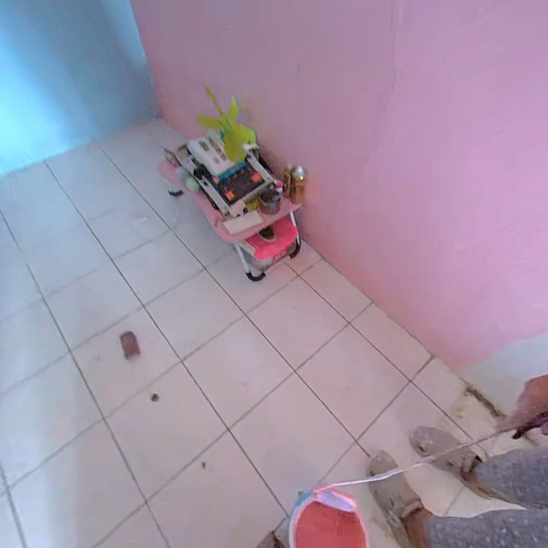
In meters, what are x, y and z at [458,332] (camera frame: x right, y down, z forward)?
(0.655, 0.207, 1.074)

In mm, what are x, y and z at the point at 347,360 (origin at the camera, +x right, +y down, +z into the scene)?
(286, 336, 1178)

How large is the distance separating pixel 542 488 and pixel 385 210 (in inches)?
39.52

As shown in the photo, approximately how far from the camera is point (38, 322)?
4.440 ft

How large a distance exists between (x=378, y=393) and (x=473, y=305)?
0.451 meters

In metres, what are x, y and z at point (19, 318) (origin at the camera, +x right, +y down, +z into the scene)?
(-1.118, 0.195, 1.328)

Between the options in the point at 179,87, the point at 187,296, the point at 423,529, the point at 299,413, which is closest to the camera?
the point at 423,529

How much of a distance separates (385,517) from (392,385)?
0.406m

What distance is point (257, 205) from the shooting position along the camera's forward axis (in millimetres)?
1207

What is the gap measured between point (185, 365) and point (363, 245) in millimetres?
946

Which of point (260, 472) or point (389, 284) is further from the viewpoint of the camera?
point (389, 284)

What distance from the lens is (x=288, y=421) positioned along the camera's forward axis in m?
1.053

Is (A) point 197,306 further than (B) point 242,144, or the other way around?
(A) point 197,306

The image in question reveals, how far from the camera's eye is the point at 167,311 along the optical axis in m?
1.403

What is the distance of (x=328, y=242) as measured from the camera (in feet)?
4.619

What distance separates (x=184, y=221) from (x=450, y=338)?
1276mm

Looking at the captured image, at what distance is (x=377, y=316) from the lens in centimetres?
128.8

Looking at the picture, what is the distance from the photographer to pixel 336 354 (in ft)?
3.873

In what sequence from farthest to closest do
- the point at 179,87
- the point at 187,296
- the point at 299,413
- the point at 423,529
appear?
the point at 187,296 → the point at 179,87 → the point at 299,413 → the point at 423,529

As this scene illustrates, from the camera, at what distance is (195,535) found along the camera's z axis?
2.897 feet

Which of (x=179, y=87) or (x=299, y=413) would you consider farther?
(x=179, y=87)

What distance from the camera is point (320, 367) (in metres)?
1.150

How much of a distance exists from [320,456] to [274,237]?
82.1 cm
